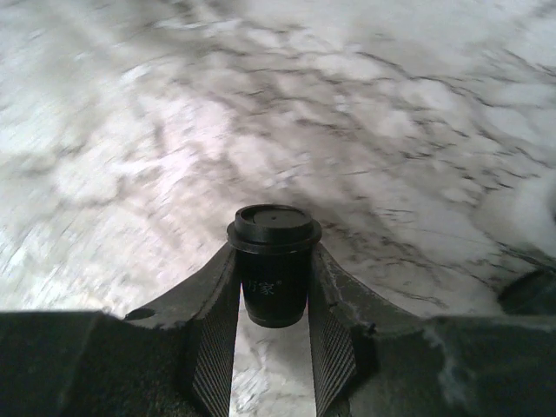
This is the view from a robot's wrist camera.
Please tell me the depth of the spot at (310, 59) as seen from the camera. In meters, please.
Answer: Around 0.18 m.
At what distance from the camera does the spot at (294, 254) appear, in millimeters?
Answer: 123 mm.
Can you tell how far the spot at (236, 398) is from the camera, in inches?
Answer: Depth: 3 in.
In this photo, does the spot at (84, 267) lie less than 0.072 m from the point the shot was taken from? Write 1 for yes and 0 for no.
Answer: 0
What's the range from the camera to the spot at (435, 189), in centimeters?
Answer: Roughly 17 cm from the viewpoint.
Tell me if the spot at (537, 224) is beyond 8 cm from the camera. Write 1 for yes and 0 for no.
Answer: 1
